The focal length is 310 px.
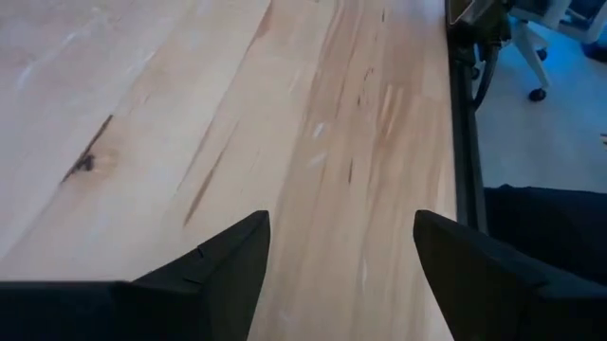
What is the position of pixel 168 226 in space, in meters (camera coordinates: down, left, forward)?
(0.022, 0.057, 0.127)

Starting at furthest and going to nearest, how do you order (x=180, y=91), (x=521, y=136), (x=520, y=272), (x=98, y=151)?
(x=521, y=136)
(x=180, y=91)
(x=98, y=151)
(x=520, y=272)

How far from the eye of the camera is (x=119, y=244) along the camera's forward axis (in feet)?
0.391

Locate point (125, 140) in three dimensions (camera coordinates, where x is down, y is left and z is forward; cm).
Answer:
(-1.5, 8.2, 13.9)

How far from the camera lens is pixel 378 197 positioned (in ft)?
0.526

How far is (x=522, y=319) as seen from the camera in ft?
0.187

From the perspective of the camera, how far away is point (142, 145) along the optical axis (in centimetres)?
14.0

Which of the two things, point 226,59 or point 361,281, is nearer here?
point 361,281

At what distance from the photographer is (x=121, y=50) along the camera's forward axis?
6.32 inches

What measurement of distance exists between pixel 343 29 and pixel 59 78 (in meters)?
0.171

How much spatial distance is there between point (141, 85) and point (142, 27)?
42 mm

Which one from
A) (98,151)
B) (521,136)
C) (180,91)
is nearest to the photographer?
(98,151)

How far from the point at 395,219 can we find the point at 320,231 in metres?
0.042

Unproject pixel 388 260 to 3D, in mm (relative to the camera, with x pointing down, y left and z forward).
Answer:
(42, -39, 145)

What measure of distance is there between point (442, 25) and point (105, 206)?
0.272 metres

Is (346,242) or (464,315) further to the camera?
(346,242)

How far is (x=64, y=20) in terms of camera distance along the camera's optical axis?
0.524ft

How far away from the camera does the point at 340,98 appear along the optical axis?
18.6 cm

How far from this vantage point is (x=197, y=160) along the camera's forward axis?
14.4cm

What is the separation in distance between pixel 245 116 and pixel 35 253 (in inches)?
4.06

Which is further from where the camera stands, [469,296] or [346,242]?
[346,242]

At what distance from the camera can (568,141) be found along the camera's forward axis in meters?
1.287

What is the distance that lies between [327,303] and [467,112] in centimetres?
16.9
